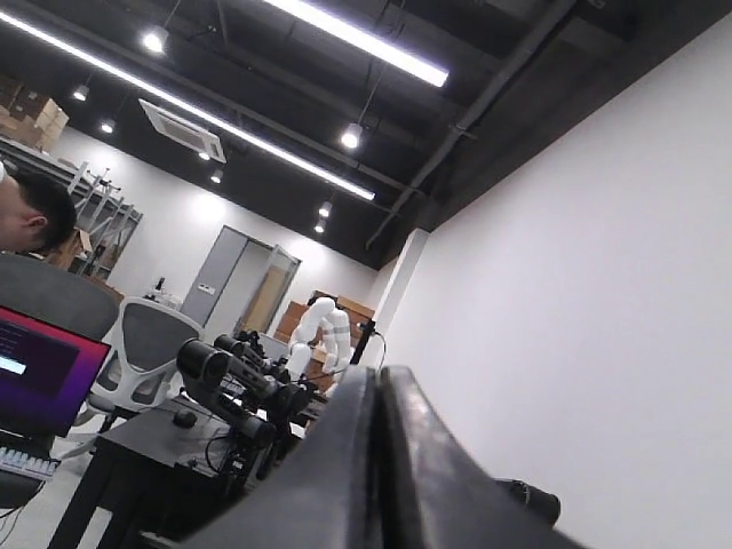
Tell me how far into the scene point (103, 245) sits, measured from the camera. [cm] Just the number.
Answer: 602.1
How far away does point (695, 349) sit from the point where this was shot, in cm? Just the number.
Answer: 128.9
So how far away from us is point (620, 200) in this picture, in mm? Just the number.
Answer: 1939
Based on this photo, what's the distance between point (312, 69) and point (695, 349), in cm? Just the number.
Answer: 366.9
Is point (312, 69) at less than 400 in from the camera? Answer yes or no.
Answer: Yes.
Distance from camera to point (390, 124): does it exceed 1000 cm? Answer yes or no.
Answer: No.
